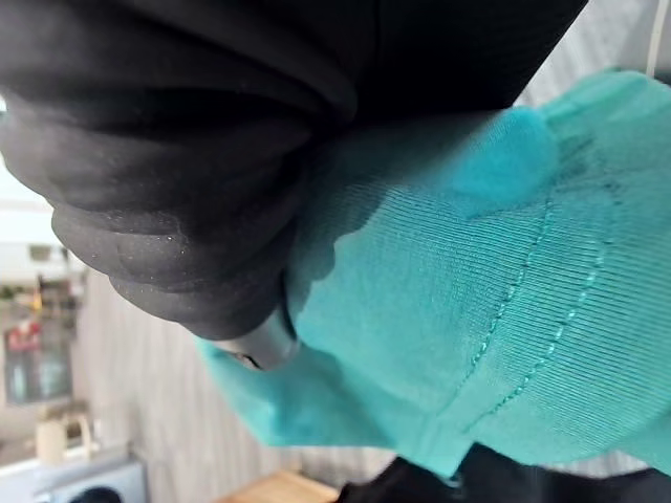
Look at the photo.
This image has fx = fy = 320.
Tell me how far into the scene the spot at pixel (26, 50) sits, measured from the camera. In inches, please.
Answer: 1.6 inches.
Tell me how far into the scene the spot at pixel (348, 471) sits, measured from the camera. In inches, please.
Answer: 37.3 inches.
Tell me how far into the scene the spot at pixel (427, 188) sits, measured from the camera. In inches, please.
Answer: 2.5 inches.
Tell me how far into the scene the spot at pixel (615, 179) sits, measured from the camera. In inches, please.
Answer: 2.4 inches.
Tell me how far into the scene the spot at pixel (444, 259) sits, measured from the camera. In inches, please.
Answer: 2.4 inches.
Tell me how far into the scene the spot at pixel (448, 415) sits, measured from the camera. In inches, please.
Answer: 3.1 inches.
